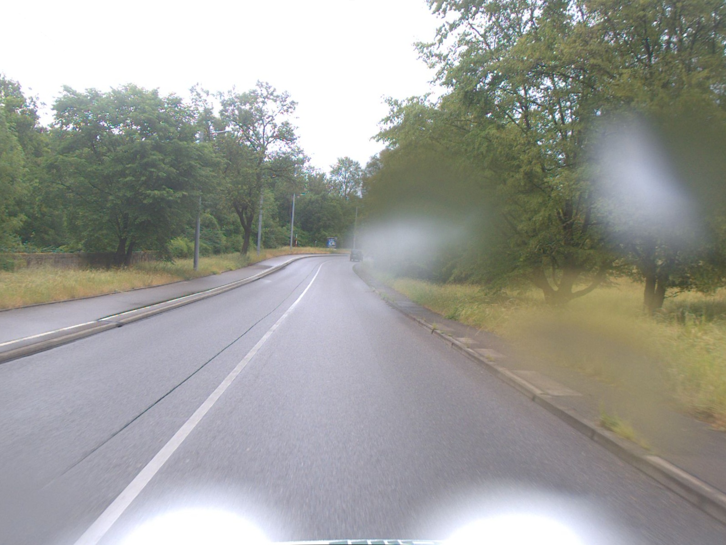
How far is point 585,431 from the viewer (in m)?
7.19

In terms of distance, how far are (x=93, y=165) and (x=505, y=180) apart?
23420 millimetres

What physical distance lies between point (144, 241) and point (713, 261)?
27.7 meters

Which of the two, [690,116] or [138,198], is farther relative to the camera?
[138,198]

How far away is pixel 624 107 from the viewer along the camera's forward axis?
61.5ft

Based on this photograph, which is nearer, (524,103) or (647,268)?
(647,268)

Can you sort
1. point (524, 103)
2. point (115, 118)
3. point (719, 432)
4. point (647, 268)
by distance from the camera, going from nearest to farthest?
point (719, 432), point (647, 268), point (524, 103), point (115, 118)

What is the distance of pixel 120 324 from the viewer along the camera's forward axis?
17.2 meters

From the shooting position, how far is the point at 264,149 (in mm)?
67472

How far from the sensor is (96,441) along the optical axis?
6.40 meters

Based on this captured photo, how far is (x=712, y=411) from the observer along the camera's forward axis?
302 inches

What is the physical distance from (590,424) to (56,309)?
51.3ft

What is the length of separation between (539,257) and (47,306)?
14501mm

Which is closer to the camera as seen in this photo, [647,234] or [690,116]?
[690,116]

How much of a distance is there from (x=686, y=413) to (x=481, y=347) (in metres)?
6.36

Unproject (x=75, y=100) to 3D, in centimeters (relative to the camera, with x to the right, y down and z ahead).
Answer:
(-1574, -896, 3977)

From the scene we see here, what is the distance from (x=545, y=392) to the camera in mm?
8957

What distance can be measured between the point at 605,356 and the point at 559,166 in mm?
12292

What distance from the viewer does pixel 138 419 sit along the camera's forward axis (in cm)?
728

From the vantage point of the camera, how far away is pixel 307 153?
68.7 m

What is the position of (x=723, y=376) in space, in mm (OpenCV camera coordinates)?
(3763, 1028, 7720)

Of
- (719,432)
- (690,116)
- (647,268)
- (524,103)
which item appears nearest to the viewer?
(719,432)

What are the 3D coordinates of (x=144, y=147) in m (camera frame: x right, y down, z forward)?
(-11.09, -6.04, 36.93)
